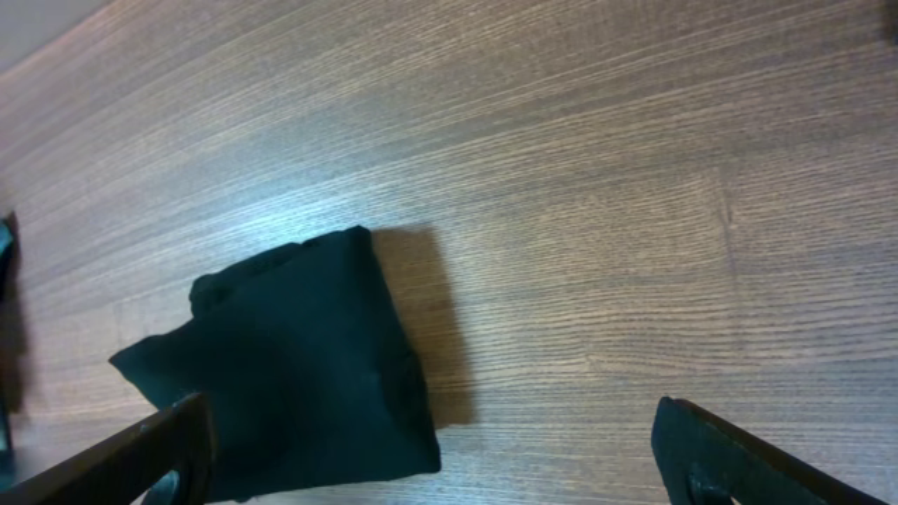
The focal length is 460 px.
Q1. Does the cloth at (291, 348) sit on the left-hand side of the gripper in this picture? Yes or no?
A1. Yes

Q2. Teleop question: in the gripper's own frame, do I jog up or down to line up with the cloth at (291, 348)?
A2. Move the gripper down.

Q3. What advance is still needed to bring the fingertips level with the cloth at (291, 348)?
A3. Still 137 mm.

